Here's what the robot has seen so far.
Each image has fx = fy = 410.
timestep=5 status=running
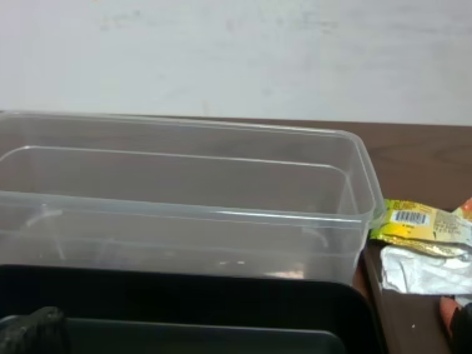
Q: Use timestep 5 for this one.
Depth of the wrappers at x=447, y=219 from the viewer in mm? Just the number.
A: 355
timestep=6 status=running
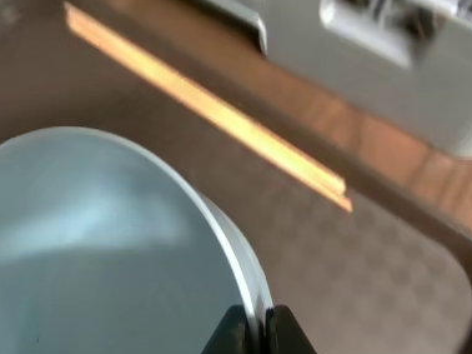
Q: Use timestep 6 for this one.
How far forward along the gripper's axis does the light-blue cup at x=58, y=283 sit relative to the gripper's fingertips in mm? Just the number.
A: 44
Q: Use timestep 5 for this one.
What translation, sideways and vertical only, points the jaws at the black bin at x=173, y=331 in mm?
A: left 62, down 143
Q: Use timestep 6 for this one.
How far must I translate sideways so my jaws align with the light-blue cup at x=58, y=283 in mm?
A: left 72
